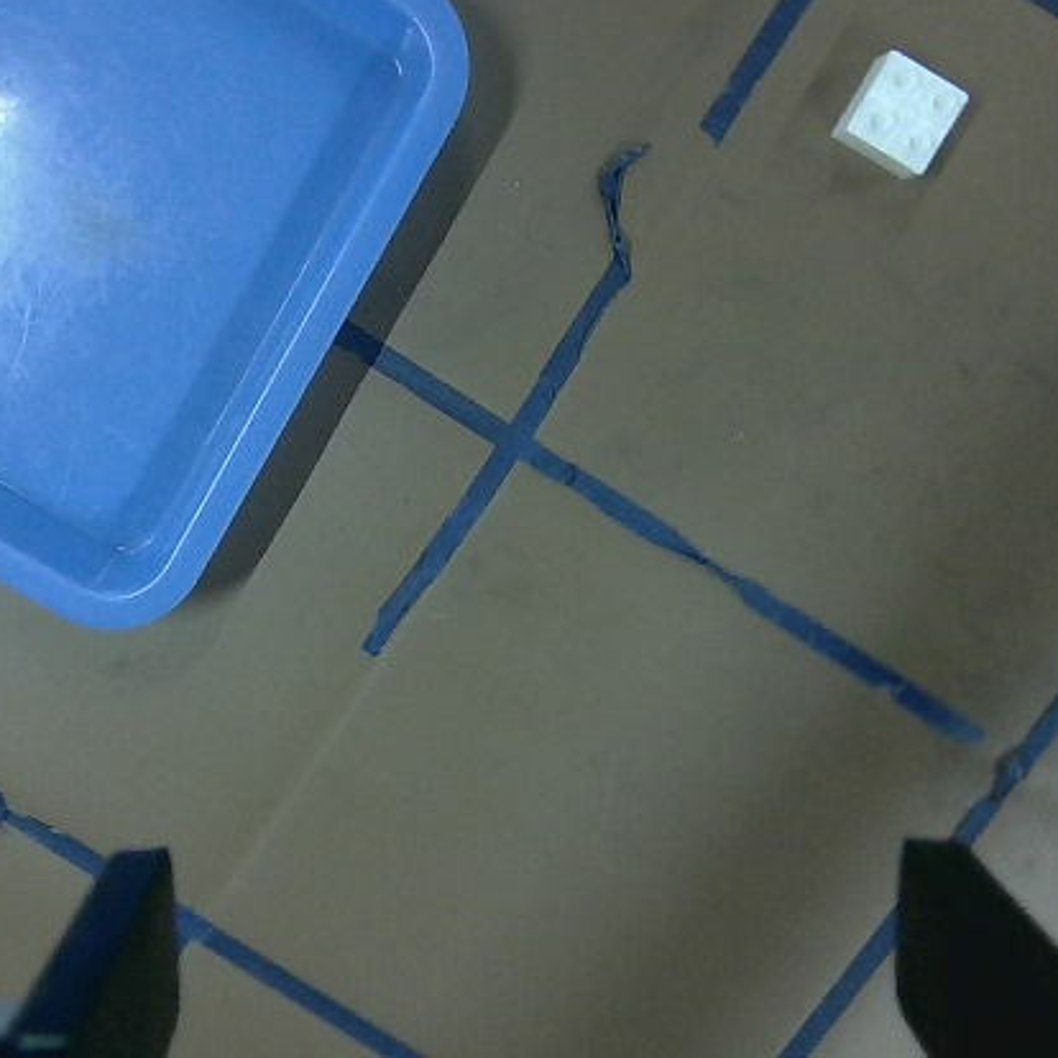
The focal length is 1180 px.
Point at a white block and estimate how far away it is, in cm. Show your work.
Pixel: (905, 106)
Endpoints: (857, 89), (940, 139)
Span in the image = sqrt((940 - 857)^2 + (139 - 89)^2) = 97 px
Real span: about 3.4 cm
Distance from the camera = focal length * real span / span in the image = 1180 * 3.4 / 97 = 41.4 cm
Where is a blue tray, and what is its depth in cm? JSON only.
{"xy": [31, 139], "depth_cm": 44.7}
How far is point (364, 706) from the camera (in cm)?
47.1
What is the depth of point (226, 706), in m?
0.473
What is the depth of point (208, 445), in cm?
45.5
